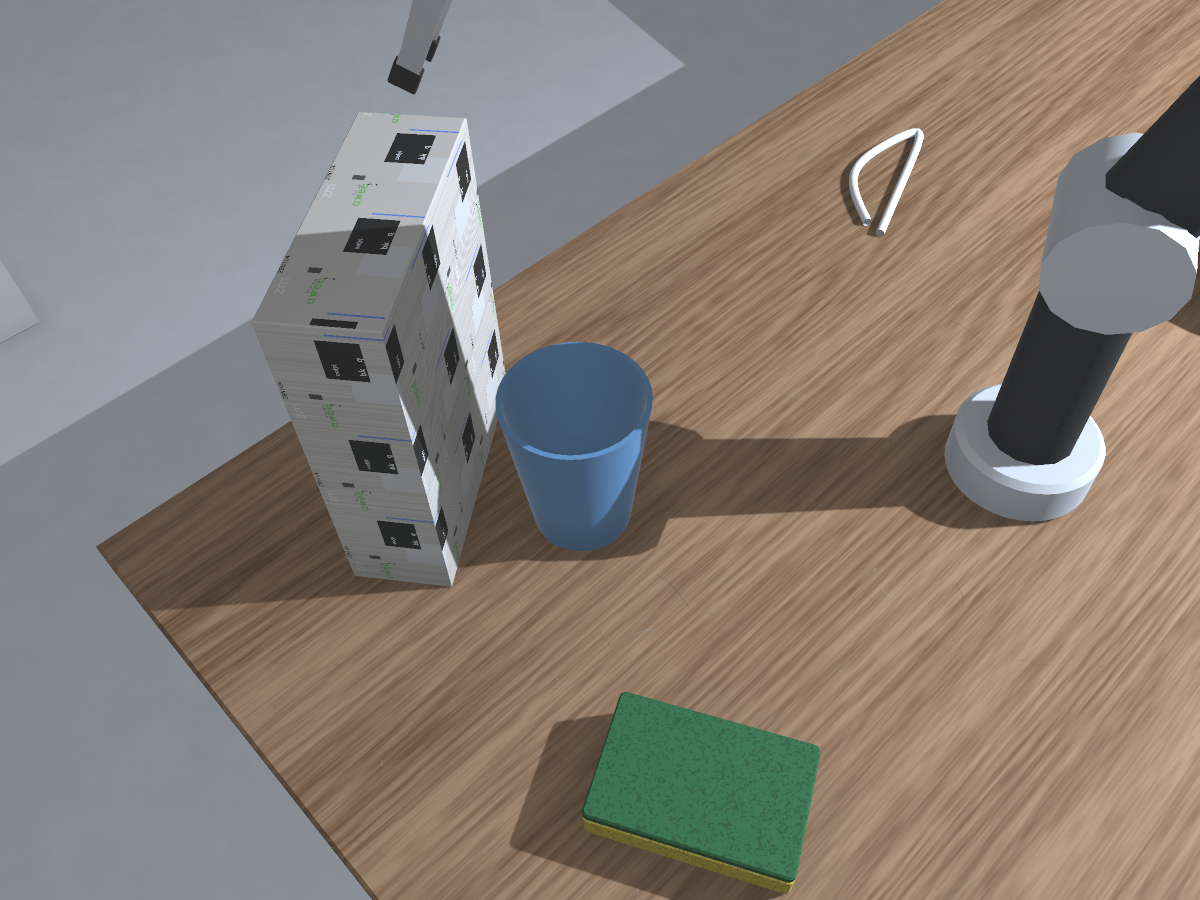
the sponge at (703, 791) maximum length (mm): 103
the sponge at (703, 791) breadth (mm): 70
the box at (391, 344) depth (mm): 457
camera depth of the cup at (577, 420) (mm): 619
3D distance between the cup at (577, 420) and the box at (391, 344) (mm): 183
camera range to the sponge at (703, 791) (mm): 500
